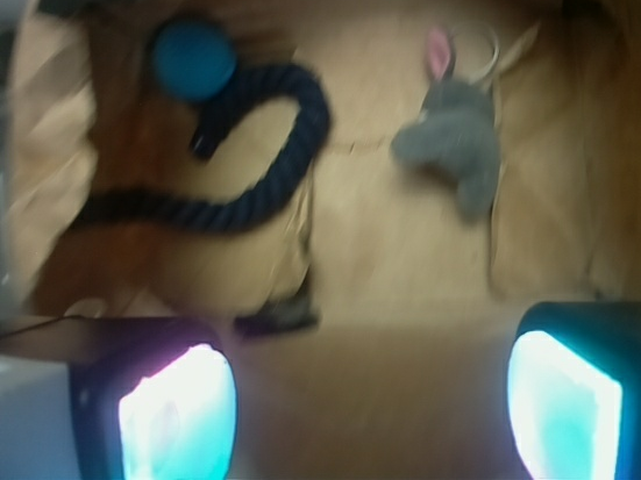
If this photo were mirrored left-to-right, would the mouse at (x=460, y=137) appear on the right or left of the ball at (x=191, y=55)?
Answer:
left
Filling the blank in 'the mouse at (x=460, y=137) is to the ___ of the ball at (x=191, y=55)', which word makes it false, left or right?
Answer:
left
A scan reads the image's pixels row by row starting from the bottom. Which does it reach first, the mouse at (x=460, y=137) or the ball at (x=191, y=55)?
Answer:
the mouse
